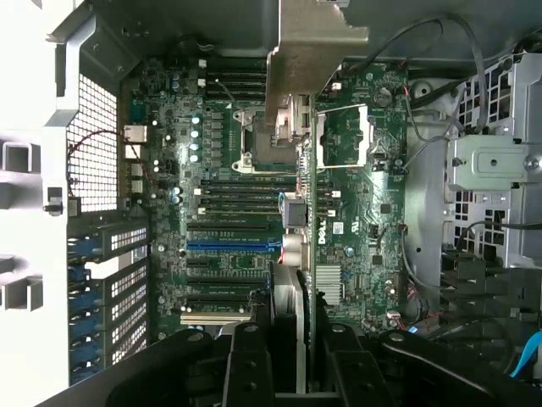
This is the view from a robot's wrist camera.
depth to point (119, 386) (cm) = 7.7
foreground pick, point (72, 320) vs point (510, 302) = point (72, 320)
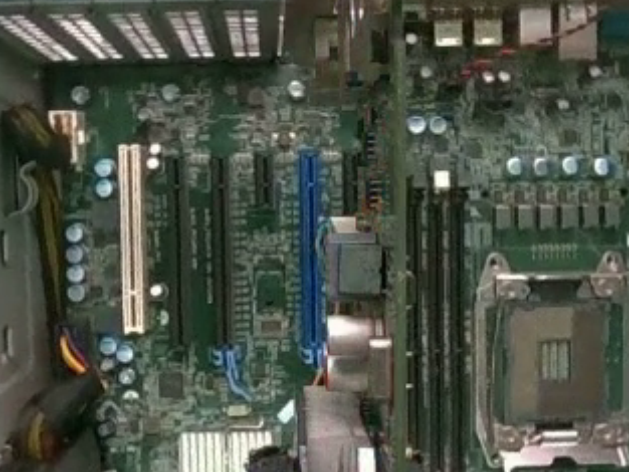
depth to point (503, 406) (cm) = 37.7
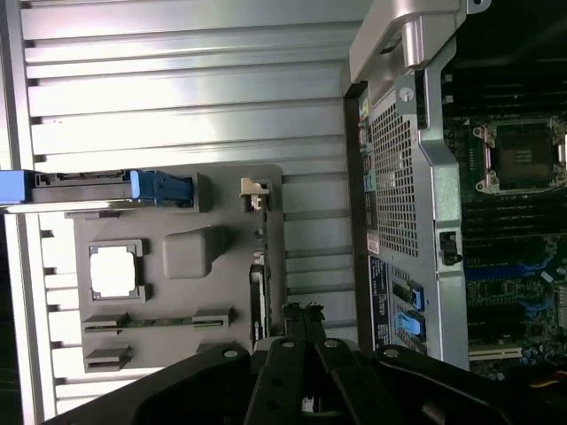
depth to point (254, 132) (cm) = 36.8
